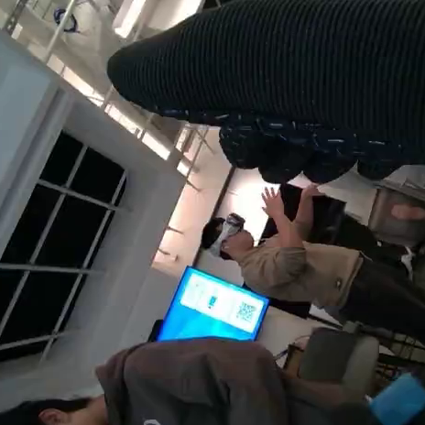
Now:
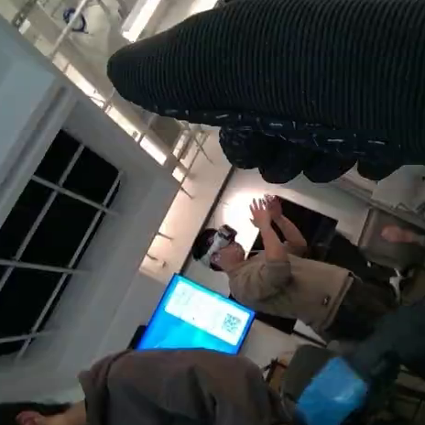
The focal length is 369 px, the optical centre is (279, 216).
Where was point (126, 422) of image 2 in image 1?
[145, 413]
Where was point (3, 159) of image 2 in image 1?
[8, 166]
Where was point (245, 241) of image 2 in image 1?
[254, 228]
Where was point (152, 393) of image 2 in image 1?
[167, 383]
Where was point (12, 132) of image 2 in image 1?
[14, 138]
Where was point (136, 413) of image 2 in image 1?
[153, 403]
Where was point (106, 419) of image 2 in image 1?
[126, 410]
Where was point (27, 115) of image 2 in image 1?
[27, 120]
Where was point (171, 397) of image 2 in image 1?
[186, 385]
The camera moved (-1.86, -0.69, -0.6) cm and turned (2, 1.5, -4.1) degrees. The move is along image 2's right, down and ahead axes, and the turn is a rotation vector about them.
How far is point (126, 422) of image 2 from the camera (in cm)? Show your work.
Match in image 1: (145, 413)
Lens distortion: small
With the camera's turn undone = (145, 413) rotated by (-2, -1.5, 4.1) degrees = (117, 421)
Parallax in x = 117 − 126 = -9 px, too small to triangulate
Depth ≈ 80.4 cm
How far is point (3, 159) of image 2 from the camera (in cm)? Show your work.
Match in image 1: (8, 166)
Lens distortion: small
With the camera's turn undone = (8, 166) rotated by (-2, -1.5, 4.1) degrees = (-2, 158)
Parallax in x = -2 − 3 = -5 px, too small to triangulate
Depth ≈ 182.4 cm
